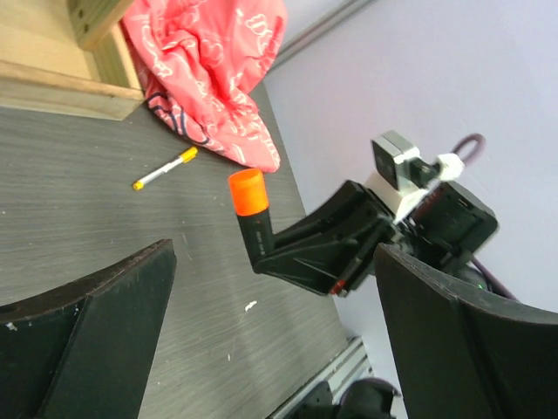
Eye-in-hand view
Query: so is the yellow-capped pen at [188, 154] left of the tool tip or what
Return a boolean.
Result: true
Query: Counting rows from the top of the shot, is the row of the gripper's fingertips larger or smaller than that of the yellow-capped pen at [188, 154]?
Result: larger
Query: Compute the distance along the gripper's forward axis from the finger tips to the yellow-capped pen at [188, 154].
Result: about 31.4 centimeters
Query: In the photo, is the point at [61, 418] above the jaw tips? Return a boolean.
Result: false
